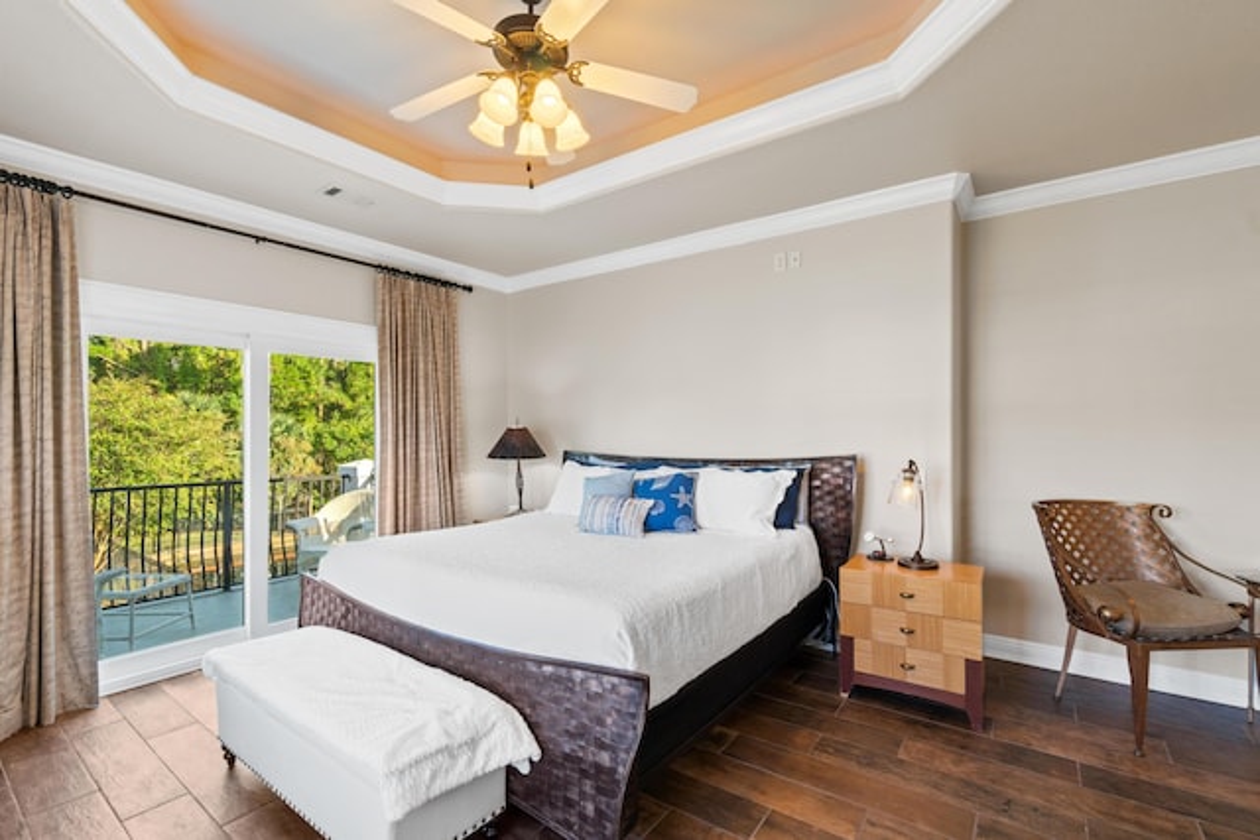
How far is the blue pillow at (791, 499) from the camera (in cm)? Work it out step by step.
Edges: (797, 468), (788, 530)
Actual span ≈ 35.7 cm
Span in the image = √((797 − 788)² + (530 − 468)²) = 63 px
Focal length ≈ 580 px
Distance = focal length × actual span / span in the image = 580 × 35.7 / 63 = 328.7 cm
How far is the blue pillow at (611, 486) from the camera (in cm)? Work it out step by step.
Edges: (582, 485), (632, 484)
Actual span ≈ 30.6 cm
Span in the image = √((632 − 582)² + (485 − 484)²) = 50 px
Distance = focal length × actual span / span in the image = 580 × 30.6 / 50 = 355.0 cm
